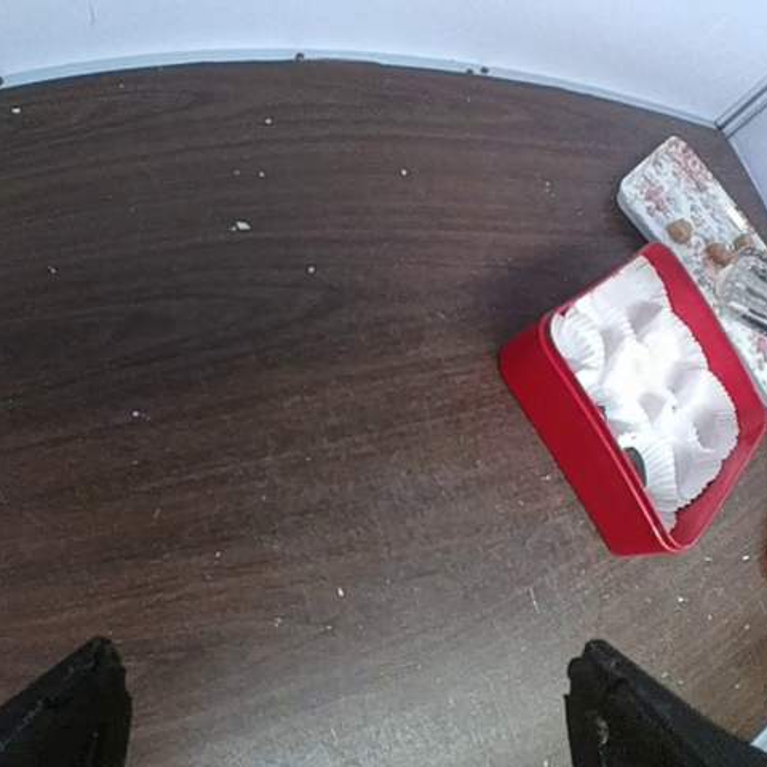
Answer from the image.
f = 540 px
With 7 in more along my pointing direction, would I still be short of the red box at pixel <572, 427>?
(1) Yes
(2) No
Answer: 1
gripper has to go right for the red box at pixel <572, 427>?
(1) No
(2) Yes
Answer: 2
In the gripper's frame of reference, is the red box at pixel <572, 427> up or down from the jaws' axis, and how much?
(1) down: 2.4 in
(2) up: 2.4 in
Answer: 1
